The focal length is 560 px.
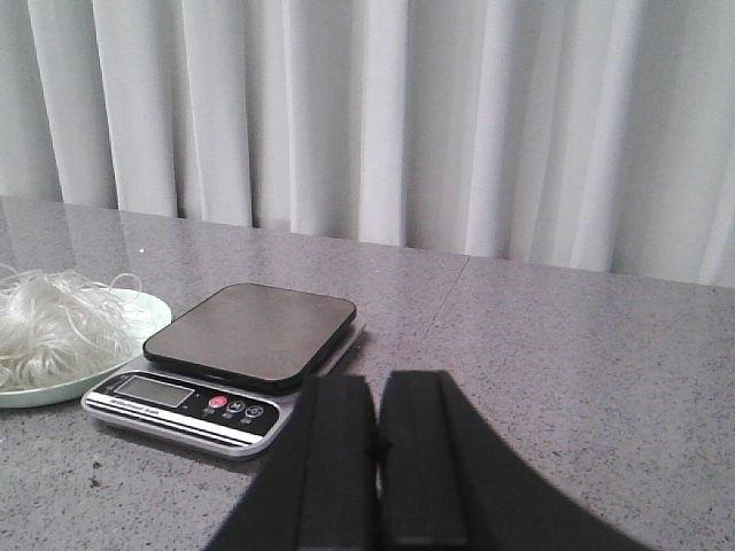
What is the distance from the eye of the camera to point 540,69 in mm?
660

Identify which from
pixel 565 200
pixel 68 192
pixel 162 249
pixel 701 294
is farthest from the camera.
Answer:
pixel 68 192

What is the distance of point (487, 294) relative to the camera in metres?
0.624

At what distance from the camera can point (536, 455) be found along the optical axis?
0.381 meters

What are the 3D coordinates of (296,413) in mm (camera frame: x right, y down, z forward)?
(-11, 25, 94)

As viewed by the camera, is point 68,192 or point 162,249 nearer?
point 162,249

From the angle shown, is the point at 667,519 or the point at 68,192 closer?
the point at 667,519

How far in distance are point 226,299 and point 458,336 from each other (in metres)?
0.219

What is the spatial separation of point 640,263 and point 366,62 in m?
0.419

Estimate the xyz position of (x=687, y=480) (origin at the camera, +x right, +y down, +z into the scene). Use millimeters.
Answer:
(205, 138, 361)

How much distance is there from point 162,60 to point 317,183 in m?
0.287

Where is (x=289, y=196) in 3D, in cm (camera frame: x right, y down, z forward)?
(-10.6, -9.4, 81.2)

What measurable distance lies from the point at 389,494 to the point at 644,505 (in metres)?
0.332

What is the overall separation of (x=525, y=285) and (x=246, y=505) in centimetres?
61.1

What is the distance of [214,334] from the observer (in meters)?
0.456

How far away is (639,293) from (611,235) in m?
0.086

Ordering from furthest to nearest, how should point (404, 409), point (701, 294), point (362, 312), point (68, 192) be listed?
point (68, 192) → point (701, 294) → point (362, 312) → point (404, 409)

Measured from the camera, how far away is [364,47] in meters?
0.718

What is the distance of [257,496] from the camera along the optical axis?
73 millimetres

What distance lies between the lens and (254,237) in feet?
2.631

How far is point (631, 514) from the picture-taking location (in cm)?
33.5

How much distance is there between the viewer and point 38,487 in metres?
0.351

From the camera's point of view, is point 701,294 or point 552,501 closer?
point 552,501
